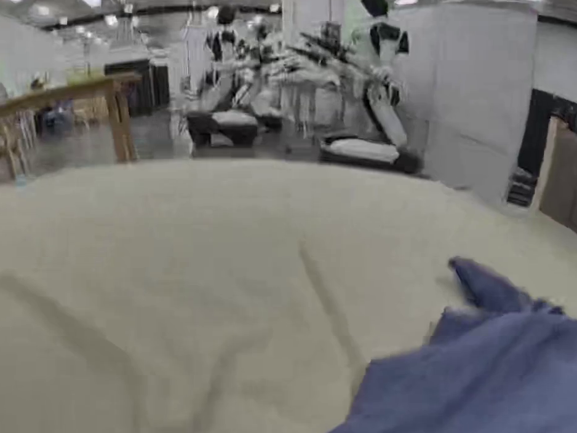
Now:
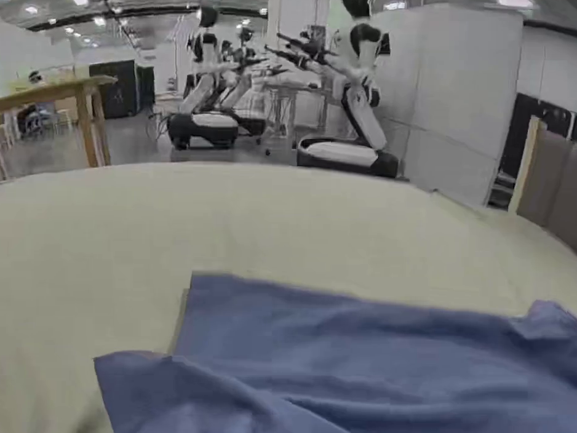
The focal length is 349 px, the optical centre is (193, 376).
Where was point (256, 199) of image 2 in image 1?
[307, 196]
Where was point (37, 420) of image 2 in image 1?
[157, 398]
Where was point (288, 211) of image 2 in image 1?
[340, 208]
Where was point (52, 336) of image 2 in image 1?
[150, 318]
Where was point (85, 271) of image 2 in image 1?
[164, 259]
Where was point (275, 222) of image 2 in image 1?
[331, 218]
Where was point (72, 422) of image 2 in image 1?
[195, 399]
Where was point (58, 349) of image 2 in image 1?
[161, 330]
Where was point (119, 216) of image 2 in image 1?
[181, 208]
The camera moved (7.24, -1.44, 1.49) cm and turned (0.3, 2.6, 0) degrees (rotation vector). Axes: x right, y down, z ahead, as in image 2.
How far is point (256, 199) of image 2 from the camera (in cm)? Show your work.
Same point in image 1: (307, 196)
Lens distortion: too large to triangulate
Depth ≈ 55.8 cm
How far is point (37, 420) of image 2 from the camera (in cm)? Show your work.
Same point in image 1: (157, 398)
Lens distortion: too large to triangulate
Depth ≈ 22.9 cm
